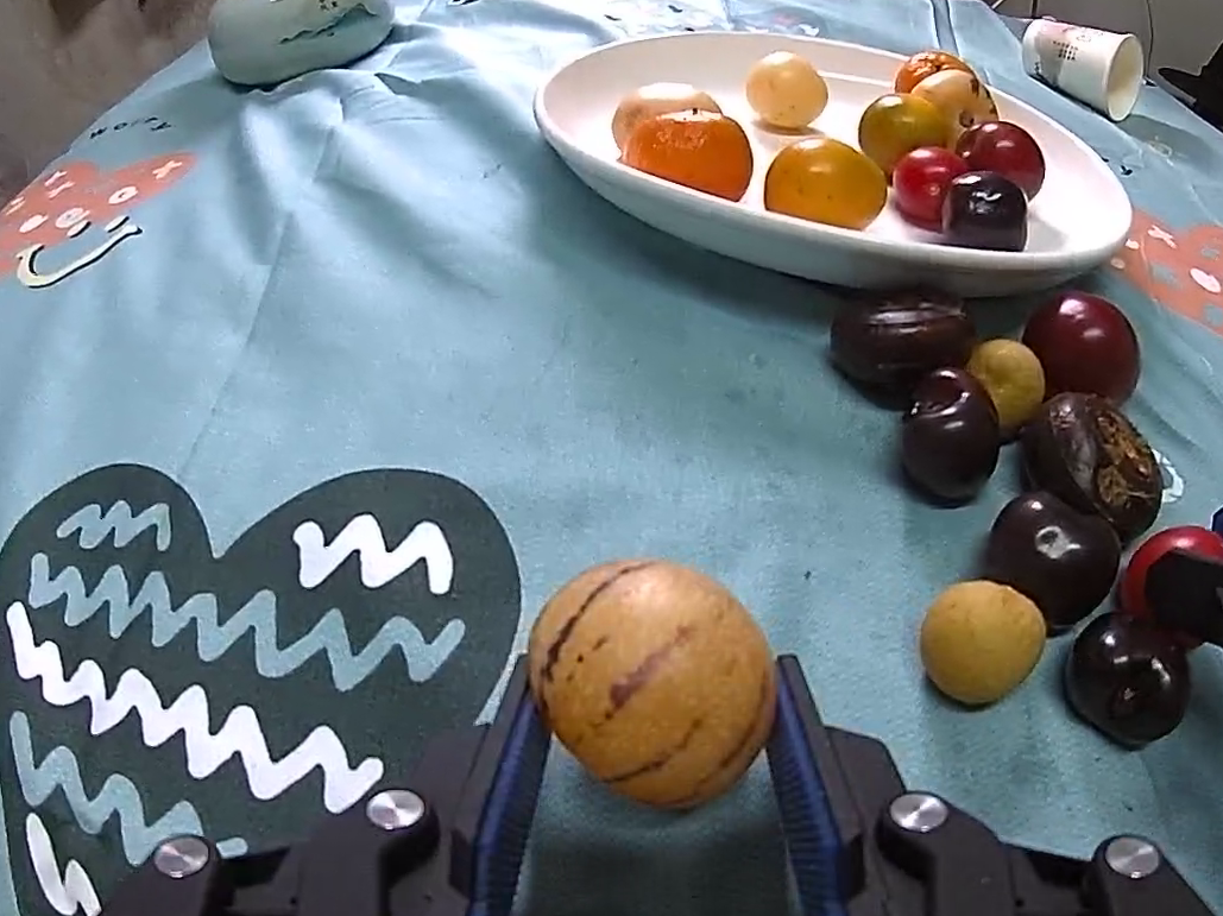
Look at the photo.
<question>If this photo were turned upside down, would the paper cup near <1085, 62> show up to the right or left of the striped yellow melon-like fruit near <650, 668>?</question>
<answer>left</answer>
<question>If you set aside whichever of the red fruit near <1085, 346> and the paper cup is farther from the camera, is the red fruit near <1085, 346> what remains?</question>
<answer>yes</answer>
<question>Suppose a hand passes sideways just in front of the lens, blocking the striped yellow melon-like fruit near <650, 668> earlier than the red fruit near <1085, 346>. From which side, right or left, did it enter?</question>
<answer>left</answer>
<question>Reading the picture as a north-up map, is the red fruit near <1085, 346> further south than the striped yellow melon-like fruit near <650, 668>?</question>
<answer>no</answer>
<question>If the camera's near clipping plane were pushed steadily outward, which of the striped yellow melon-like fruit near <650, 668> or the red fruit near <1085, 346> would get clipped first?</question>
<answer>the striped yellow melon-like fruit</answer>
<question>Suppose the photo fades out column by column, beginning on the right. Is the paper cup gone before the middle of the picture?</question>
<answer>yes</answer>
